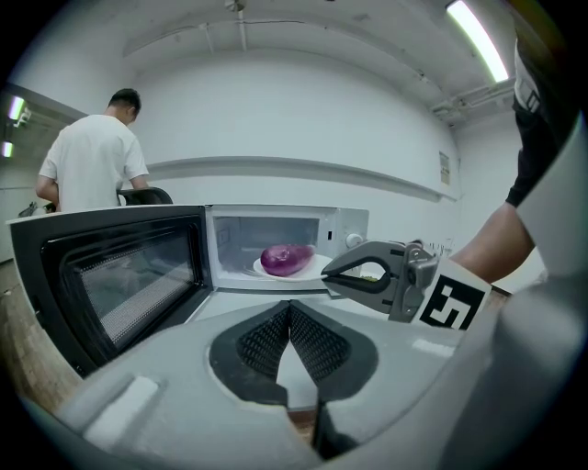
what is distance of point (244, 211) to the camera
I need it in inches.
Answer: roughly 13.4 inches
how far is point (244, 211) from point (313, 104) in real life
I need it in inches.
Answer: roughly 64.5 inches
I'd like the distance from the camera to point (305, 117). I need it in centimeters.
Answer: roughly 121.3 centimeters
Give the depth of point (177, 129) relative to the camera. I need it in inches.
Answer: roughly 41.2 inches
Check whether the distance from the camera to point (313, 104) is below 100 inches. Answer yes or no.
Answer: yes
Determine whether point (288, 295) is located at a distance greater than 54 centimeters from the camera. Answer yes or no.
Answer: no
